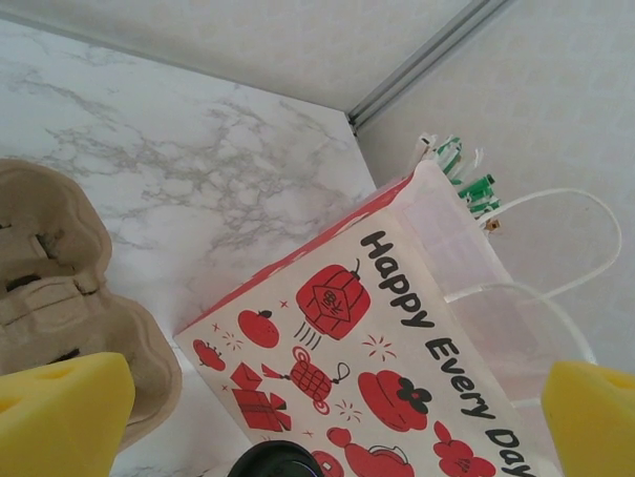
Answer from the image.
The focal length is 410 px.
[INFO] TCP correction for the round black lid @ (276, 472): 42 millimetres to the left and 196 millimetres down.
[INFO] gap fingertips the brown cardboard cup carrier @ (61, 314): 253 millimetres.
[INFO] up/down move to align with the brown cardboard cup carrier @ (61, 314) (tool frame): 98 millimetres down.
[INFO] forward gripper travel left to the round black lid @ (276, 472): 99 millimetres.
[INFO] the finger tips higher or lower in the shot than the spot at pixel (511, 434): Higher.
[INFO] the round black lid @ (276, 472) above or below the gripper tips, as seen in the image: Below.
